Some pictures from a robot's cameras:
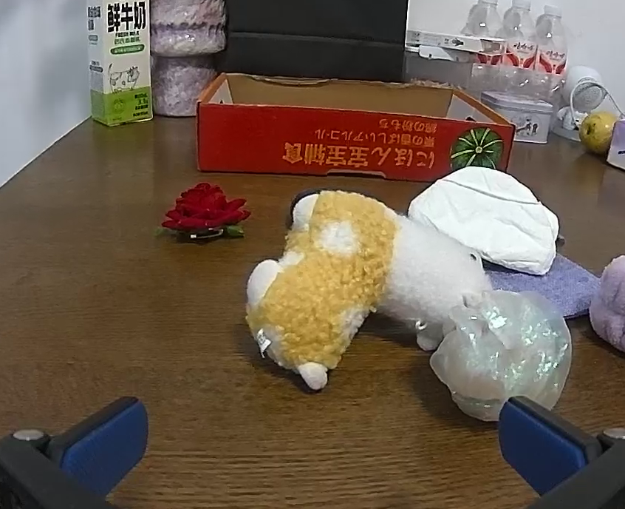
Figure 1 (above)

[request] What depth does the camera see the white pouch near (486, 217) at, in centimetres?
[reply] 38.9 cm
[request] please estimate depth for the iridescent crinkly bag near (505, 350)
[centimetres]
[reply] 21.9 cm
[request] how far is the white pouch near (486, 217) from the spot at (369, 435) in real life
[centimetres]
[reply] 21.2 cm
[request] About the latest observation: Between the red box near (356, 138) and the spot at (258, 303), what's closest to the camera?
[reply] The spot at (258, 303)
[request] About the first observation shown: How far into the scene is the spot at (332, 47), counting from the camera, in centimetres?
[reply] 74.4 cm
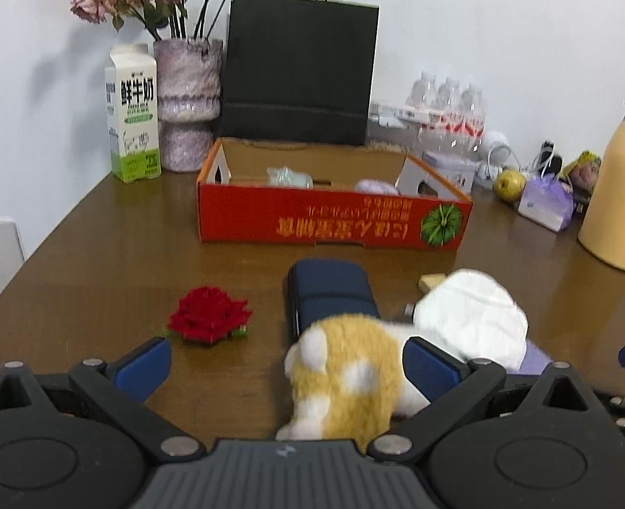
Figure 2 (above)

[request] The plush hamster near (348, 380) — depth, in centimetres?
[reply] 17.1 cm
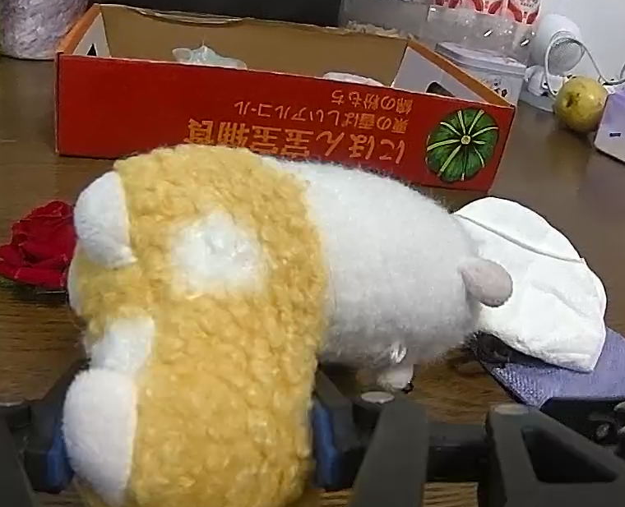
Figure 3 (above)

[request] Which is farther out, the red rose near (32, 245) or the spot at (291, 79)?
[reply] The spot at (291, 79)
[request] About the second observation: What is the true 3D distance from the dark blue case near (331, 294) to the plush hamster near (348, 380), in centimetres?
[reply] 12.3 cm
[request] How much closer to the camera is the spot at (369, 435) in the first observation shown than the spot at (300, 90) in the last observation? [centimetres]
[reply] 14.9 cm
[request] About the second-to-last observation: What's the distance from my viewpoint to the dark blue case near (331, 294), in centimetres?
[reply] 29.0 cm
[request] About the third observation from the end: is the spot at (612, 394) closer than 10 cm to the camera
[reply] No
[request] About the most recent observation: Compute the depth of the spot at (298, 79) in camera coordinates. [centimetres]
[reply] 38.2 cm
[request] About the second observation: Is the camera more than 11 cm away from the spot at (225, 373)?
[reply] Yes
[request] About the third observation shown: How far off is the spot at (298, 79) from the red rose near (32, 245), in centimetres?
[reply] 21.1 cm
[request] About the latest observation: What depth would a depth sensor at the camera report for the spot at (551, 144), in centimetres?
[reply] 63.1 cm
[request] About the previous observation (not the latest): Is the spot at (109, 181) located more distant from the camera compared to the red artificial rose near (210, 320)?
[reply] Yes
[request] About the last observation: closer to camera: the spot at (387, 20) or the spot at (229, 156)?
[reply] The spot at (229, 156)
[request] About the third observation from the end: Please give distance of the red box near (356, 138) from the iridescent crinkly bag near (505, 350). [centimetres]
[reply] 35.3 cm
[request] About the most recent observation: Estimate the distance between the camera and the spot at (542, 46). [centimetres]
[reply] 75.9 cm
